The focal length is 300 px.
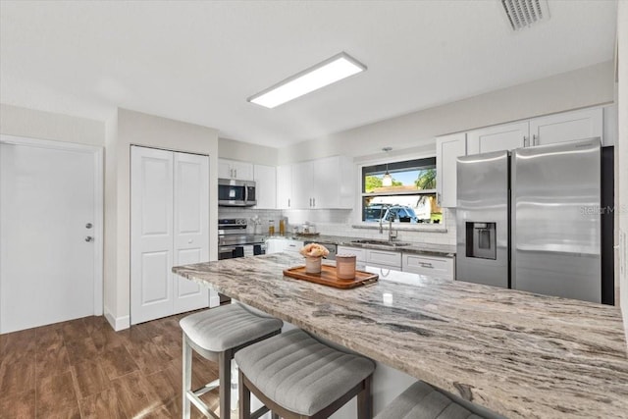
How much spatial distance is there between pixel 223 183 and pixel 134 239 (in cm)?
149

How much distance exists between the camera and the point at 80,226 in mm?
3689

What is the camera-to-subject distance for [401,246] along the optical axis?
348 centimetres

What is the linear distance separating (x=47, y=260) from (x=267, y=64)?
136 inches

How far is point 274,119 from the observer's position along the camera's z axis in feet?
12.5

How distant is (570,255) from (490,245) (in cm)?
57

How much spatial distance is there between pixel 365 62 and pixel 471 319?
2.07 metres

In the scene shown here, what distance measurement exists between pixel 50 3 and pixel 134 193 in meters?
2.04

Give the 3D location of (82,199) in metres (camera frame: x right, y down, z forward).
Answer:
(-2.88, -0.12, 3.71)

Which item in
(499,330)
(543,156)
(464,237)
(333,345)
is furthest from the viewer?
(464,237)

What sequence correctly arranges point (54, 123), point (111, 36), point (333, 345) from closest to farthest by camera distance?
point (333, 345)
point (111, 36)
point (54, 123)

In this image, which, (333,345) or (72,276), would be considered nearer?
(333,345)

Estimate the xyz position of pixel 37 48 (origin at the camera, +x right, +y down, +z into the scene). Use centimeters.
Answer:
(-200, -116, 215)

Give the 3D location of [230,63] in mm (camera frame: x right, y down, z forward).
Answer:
(-670, -1167, 2375)

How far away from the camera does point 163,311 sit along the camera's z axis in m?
3.61

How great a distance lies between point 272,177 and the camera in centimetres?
535

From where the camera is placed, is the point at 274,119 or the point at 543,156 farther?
the point at 274,119

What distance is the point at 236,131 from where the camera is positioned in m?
4.35

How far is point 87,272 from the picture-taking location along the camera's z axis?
373 cm

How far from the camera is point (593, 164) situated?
7.20 feet

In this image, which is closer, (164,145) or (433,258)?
(433,258)

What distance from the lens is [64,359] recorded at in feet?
8.66

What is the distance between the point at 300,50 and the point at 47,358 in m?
3.42
